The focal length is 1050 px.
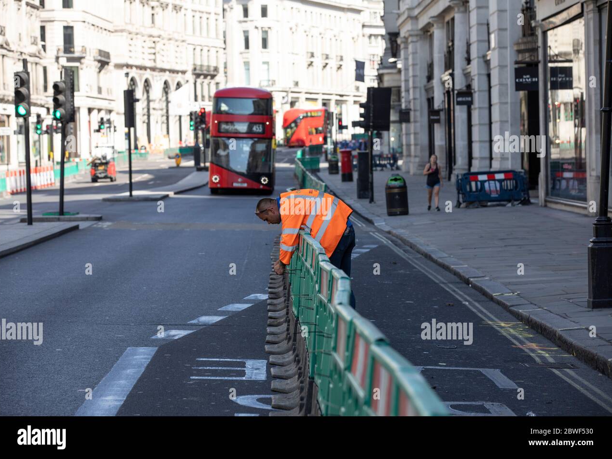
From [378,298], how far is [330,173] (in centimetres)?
4719

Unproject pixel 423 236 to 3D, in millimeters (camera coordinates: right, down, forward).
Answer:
(2208, 140, 19783)

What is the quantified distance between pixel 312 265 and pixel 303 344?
24.7 inches

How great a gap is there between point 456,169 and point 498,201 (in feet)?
37.0

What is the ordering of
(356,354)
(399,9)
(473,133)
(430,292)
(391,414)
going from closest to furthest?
(391,414) → (356,354) → (430,292) → (473,133) → (399,9)

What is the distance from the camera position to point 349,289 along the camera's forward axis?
19.4 feet

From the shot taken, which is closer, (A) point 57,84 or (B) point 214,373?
(B) point 214,373

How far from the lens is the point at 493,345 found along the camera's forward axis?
952cm

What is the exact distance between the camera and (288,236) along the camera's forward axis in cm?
902

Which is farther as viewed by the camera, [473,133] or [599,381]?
[473,133]

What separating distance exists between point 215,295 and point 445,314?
9.75 feet

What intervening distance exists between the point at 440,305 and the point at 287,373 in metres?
4.30

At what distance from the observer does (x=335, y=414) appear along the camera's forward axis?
529 centimetres

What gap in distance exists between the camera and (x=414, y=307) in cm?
1174

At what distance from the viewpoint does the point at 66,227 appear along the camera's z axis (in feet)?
73.6

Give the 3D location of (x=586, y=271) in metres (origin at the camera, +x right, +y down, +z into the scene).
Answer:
(3.58, 0.53, 13.39)

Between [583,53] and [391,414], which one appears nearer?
[391,414]

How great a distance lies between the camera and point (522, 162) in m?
30.0

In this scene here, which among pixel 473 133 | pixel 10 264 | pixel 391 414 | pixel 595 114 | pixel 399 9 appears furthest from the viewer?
pixel 399 9

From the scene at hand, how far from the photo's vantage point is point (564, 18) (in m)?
23.5

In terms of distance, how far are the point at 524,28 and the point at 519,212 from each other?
251 inches

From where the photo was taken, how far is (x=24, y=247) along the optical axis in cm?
1875

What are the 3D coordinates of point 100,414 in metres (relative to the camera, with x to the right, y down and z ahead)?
(-1.32, 1.19, 6.74)
